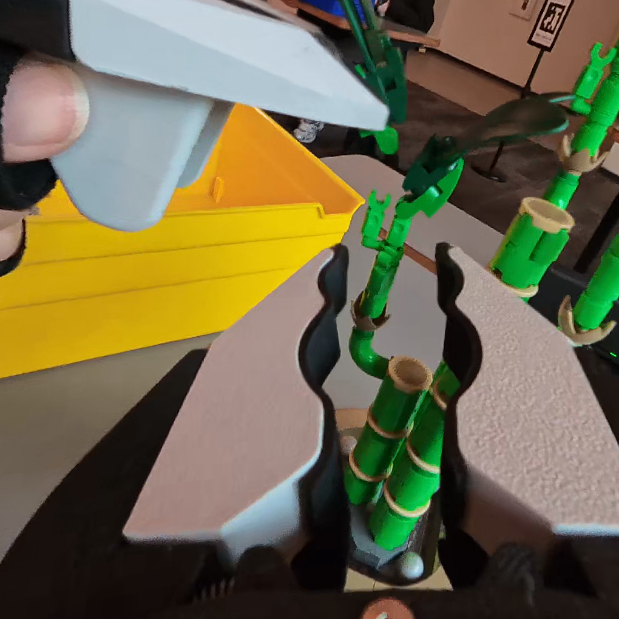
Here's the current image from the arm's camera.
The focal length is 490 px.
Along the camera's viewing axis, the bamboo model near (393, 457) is 18cm out.
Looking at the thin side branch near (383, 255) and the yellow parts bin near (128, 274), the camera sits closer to the thin side branch.
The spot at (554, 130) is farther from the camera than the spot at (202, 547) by 4cm.
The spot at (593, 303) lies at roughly 12cm from the camera.
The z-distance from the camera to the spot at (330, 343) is 11cm.
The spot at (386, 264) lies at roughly 14cm from the camera.
